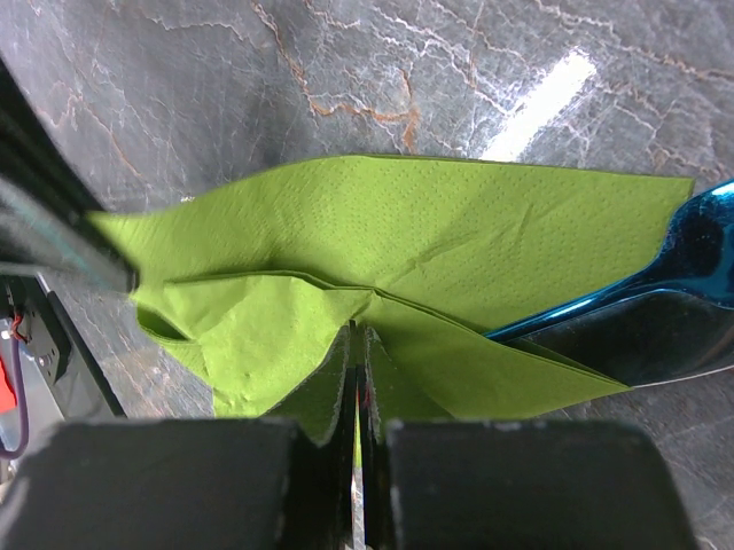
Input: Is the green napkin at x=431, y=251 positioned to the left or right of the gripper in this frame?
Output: right
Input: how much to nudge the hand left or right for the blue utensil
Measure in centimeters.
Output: right: 6.8 cm
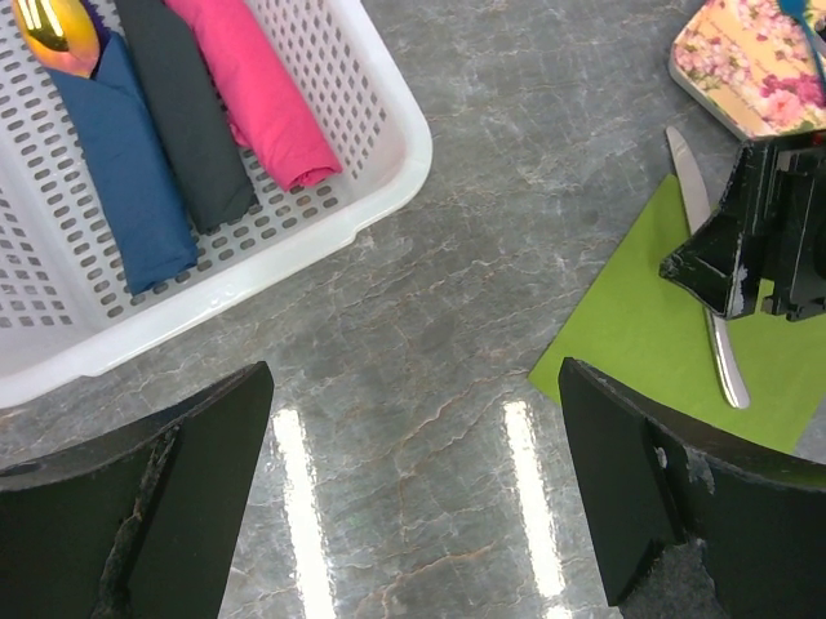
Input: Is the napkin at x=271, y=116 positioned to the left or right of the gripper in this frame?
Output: left
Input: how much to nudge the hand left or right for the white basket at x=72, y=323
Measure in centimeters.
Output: left: 21.5 cm
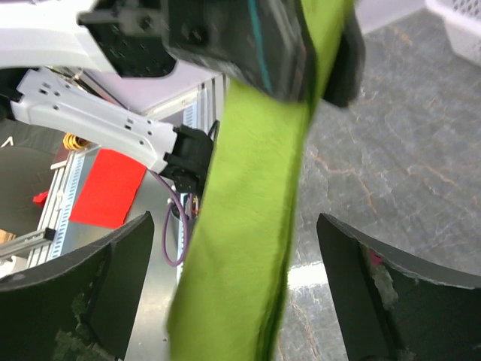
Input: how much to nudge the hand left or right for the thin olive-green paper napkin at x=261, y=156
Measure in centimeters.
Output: right: 0.8 cm
